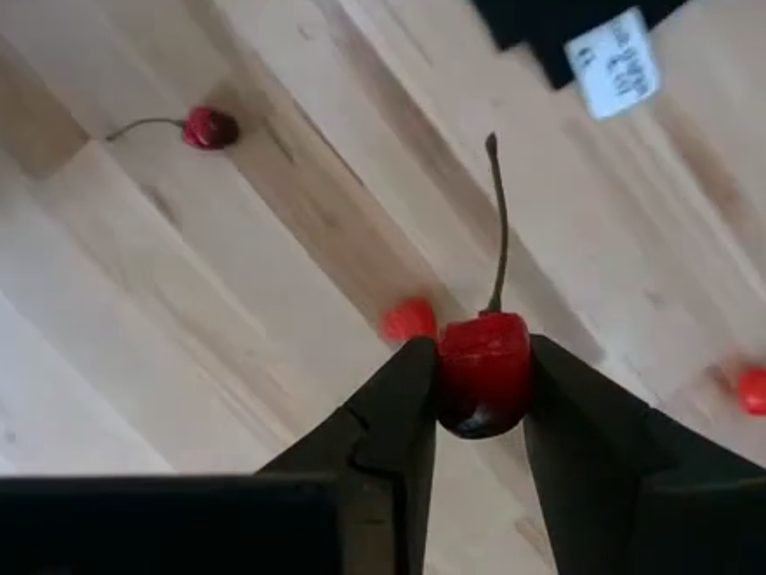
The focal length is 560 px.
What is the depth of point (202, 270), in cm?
28.4
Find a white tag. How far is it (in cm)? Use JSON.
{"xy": [612, 59], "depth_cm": 26.6}
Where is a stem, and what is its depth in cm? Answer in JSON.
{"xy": [492, 139], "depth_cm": 27.4}
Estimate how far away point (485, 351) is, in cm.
9.3
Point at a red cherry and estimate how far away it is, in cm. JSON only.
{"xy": [763, 389], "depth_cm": 29.6}
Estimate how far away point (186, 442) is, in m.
0.301
